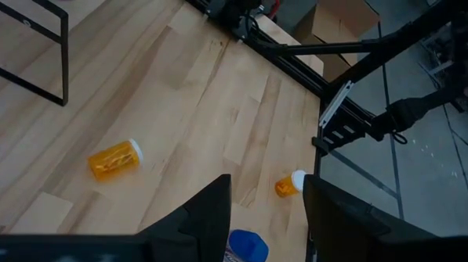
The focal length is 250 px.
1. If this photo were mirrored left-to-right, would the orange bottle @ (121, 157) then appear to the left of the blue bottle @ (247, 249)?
no
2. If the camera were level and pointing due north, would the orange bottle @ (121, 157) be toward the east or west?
west
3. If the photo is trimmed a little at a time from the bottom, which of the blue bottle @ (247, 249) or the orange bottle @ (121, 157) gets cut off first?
the blue bottle
